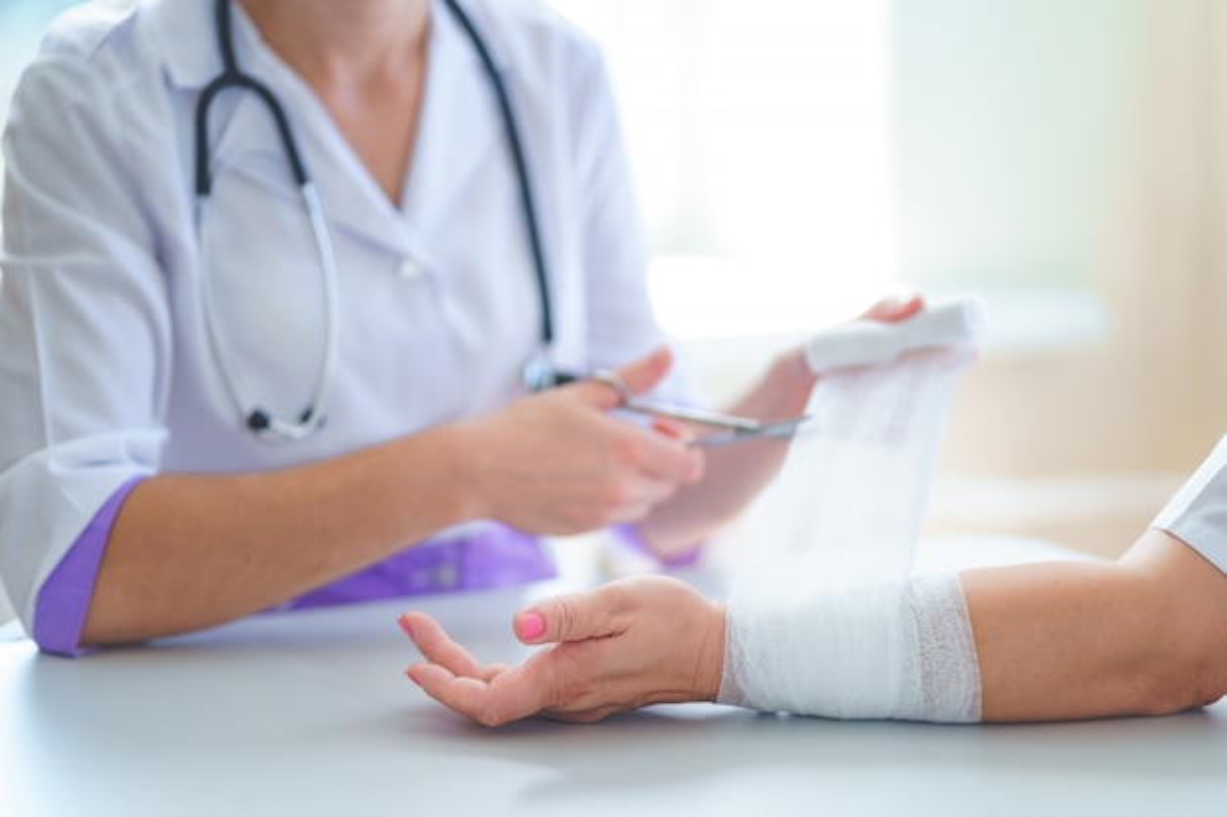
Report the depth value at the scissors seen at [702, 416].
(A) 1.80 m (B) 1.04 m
(A)
